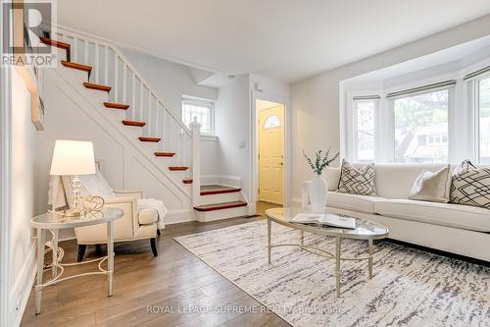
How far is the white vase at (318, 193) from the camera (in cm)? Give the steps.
Endpoints: (318, 174), (318, 213)
Real size: about 36.6 cm
Size in pixels = 213 - 174 = 39 px
Focal length: about 230 px
Depth = focal length * real size / size in pixels = 230 * 36.6 / 39 = 215.8 cm
